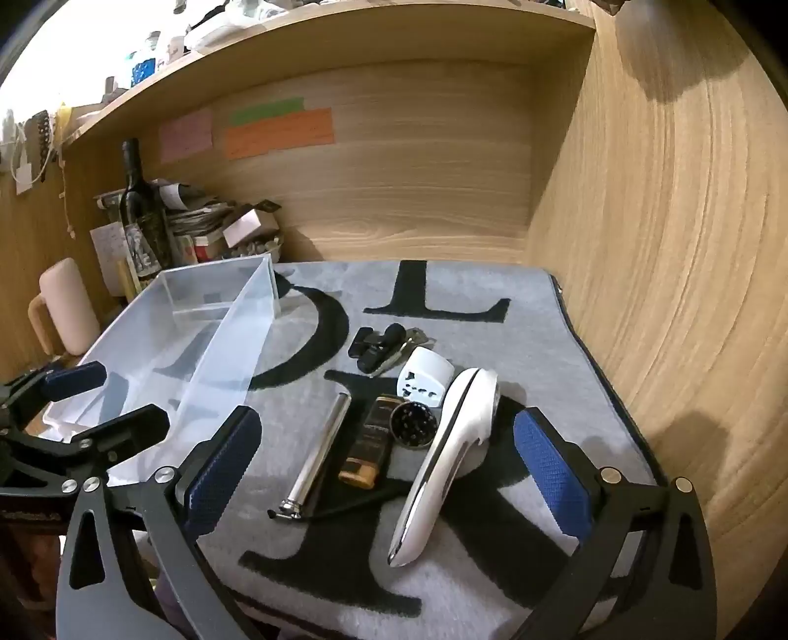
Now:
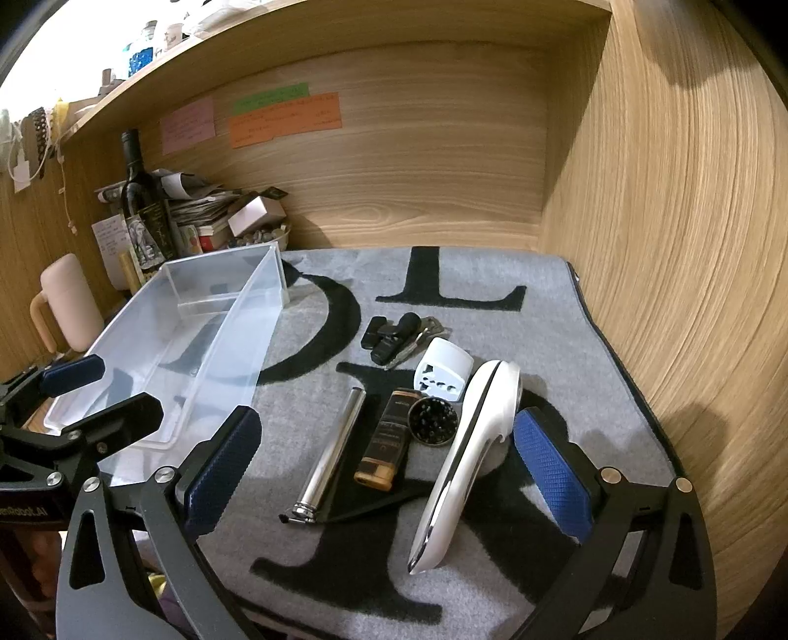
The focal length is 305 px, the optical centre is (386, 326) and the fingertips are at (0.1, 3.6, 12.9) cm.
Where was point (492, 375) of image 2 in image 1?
[470, 382]
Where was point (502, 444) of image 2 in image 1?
[480, 446]
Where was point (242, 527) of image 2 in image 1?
[231, 522]
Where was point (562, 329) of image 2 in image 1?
[543, 338]
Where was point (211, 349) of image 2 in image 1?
[205, 355]
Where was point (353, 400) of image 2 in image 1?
[339, 405]
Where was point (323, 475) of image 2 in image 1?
[309, 474]
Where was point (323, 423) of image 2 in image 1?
[310, 425]
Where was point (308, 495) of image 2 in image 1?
[295, 492]
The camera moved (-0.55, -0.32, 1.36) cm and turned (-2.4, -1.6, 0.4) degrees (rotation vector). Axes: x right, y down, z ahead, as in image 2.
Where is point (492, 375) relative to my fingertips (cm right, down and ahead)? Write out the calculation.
Match in image 1: (470, 382)
Lens distortion: too large to triangulate
Depth: about 18.8 cm
Right of the camera: about 6.9 cm
Down from the camera: about 3.2 cm
Offset = (right, down, depth) - fingertips = (6.9, 3.2, 18.8) - (0.1, 3.6, 12.9) = (6.8, -0.4, 5.9) cm
Would closing now pinch that exact spot? no
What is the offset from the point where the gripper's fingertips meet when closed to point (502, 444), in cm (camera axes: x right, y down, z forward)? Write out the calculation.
Match in image 1: (480, 446)
Lens distortion: too large to triangulate
Depth: about 18.3 cm
Right of the camera: about 7.8 cm
Down from the camera: about 7.9 cm
Offset = (right, down, depth) - fingertips = (7.8, 7.9, 18.3) - (0.1, 3.6, 12.9) = (7.7, 4.3, 5.4) cm
Would closing now pinch that exact spot? no
